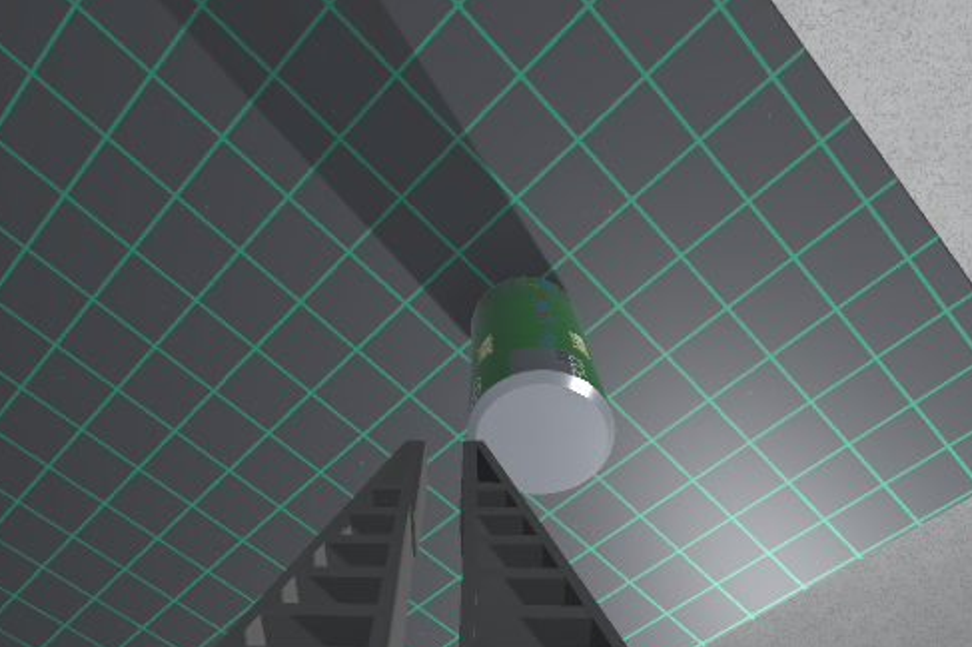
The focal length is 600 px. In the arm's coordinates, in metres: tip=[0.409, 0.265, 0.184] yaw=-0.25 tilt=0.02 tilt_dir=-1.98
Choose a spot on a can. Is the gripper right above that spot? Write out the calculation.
Can: at (535, 388)
Going straight down, the gripper lands at: (467, 230)
Offset right in the image ≈ 0.031 m
Offset up in the image ≈ -0.034 m
Image right, in the arm's axes = (cos(yaw), sin(yaw)) = (cos(-0.25), sin(-0.25)) = (0.969, -0.247)
Image up, in the arm's axes = (-sin(yaw), cos(yaw)) = (0.247, 0.969)
Move = offset right × image right + offset up × image up = 0.031 × (0.969, -0.247) + (-0.034) × (0.247, 0.969) = (0.022, -0.041) m
Goal = tip + move = (0.409, 0.265) + (0.022, -0.041) = (0.431, 0.224) m
Distance to move = √(0.022² + (-0.041)²) = 0.047 m
Lined up (within 0.02 m)? 0.047 ≥ 0.02, so no
